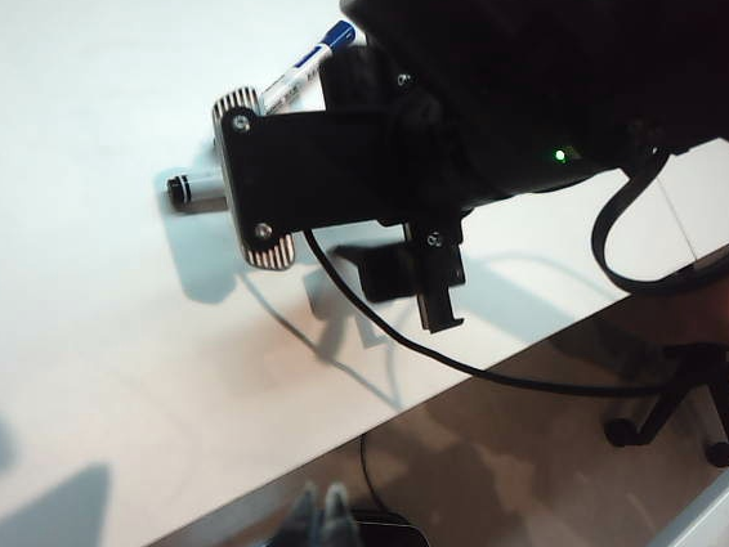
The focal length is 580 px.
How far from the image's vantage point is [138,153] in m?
0.338

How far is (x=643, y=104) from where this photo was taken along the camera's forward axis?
0.546 ft

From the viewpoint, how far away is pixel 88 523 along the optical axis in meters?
0.274

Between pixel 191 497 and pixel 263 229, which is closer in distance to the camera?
pixel 263 229

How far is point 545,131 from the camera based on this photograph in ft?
0.615

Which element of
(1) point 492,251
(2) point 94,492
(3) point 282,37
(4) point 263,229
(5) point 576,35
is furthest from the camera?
(1) point 492,251

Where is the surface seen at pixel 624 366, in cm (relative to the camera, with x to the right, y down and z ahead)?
(72.2, 25.8, 161.4)

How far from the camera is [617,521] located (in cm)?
143.9

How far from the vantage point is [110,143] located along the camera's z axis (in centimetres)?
33.2

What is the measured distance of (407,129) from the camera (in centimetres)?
24.7

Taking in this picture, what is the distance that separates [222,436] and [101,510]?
2.52 inches

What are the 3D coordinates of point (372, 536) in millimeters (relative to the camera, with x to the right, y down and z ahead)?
(15, 458, 1016)

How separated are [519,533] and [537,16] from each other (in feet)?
4.412

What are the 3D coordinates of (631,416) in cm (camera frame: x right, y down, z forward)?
(72.3, 38.7, 156.7)

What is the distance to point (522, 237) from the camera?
457mm

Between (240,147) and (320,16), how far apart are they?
0.243m

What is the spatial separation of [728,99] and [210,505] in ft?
0.922

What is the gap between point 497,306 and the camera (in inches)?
16.74

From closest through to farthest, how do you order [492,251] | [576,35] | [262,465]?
[576,35] < [262,465] < [492,251]

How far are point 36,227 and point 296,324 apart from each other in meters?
0.145

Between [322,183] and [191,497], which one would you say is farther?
[191,497]

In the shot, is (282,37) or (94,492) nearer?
(94,492)

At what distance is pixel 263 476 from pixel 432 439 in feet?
3.307
